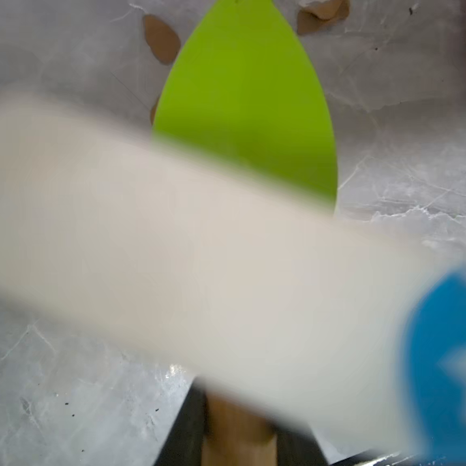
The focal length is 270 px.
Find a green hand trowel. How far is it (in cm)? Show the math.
Location: (243, 107)
Endpoints: (179, 53), (328, 112)
Apparent span = sqrt((328 - 179)^2 + (112 - 53)^2) = 160 px
Real span ≈ 6.0 cm
Distance from the camera = focal length * real span / apparent span = 270 * 6.0 / 160 = 10.1 cm
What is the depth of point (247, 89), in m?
0.10
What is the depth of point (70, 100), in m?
0.18
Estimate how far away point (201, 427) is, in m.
0.07
